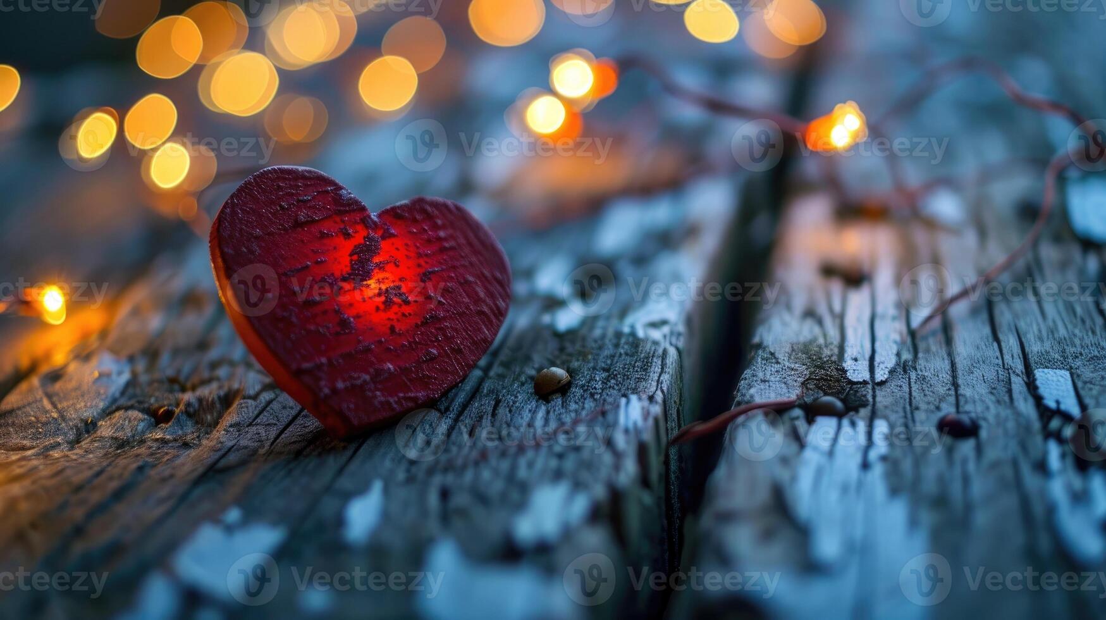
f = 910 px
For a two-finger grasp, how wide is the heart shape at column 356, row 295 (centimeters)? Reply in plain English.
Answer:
About 5.3 cm.
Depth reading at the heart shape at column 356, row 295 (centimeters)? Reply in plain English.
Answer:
16.2 cm.
